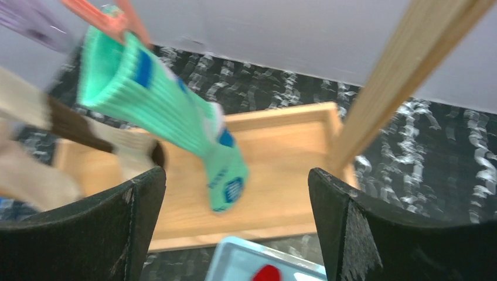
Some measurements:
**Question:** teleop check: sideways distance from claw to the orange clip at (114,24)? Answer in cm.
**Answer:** Probably 7.6 cm to the left.

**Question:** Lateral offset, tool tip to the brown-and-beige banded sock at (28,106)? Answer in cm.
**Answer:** Approximately 14.6 cm to the left.

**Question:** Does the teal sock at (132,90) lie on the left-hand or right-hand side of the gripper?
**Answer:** Left, judging by the image.

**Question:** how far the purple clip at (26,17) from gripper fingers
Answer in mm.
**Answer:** About 147 mm from the purple clip at (26,17).

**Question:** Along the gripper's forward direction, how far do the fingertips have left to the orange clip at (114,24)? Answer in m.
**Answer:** About 0.078 m.

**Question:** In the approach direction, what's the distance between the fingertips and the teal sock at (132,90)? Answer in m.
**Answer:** About 0.055 m.

